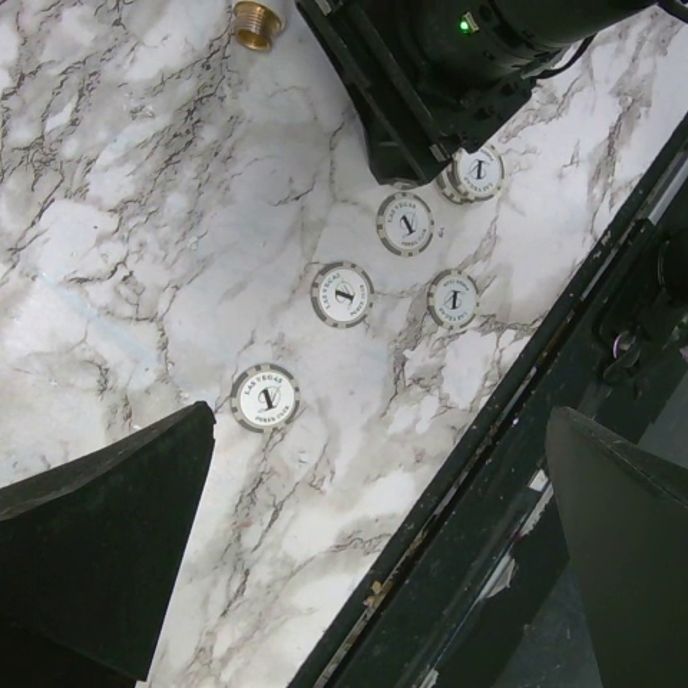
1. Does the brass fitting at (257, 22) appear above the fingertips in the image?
yes
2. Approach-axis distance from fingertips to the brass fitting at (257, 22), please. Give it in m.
0.230 m
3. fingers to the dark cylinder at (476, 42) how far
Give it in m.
0.154 m
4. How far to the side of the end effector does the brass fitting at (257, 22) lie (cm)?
left by 6.8 cm
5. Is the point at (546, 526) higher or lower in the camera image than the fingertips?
lower
